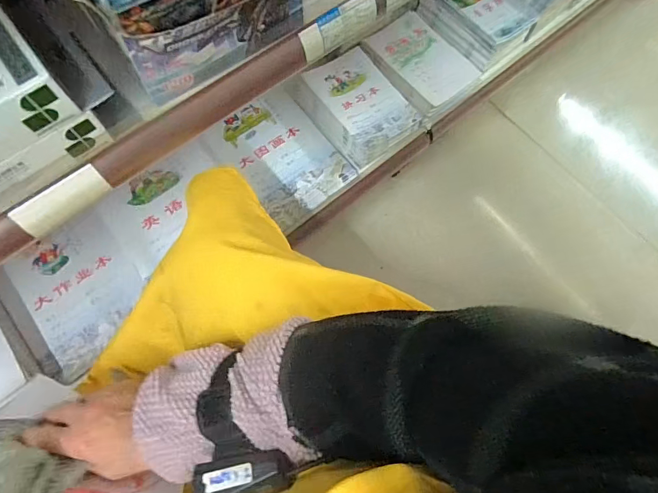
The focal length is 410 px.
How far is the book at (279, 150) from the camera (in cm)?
71.0
